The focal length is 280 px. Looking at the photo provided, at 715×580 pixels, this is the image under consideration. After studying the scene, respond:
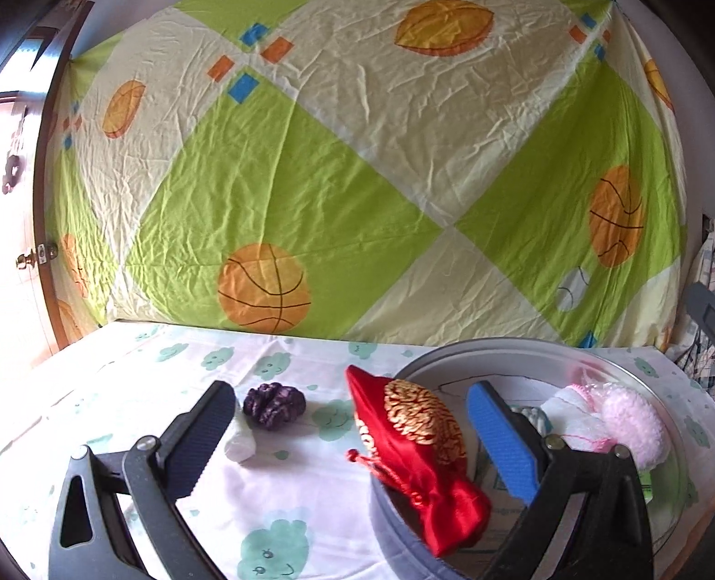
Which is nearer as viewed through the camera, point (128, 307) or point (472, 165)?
point (472, 165)

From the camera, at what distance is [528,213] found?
0.316m

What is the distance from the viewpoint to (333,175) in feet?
1.022

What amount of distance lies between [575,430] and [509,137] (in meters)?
0.319

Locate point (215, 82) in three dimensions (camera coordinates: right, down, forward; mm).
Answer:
(-200, -306, 283)

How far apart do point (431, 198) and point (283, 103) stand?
222mm

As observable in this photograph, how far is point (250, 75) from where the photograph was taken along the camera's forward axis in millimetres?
278

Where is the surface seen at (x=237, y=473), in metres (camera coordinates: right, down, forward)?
(-0.098, 0.150, 0.178)

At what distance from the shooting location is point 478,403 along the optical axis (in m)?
0.098

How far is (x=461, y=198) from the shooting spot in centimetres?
30.8

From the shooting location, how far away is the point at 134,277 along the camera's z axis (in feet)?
1.319

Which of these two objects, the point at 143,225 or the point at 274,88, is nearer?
the point at 274,88

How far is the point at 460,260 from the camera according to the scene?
349 millimetres

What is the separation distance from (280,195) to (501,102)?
309mm

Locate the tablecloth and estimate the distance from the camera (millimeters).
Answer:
[285, 489], 168 millimeters

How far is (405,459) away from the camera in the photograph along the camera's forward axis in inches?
4.43

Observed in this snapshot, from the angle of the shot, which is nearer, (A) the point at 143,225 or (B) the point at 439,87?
(B) the point at 439,87

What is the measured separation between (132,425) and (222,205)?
301 mm

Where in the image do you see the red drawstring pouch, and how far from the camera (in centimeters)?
(417, 457), 10.8 centimeters
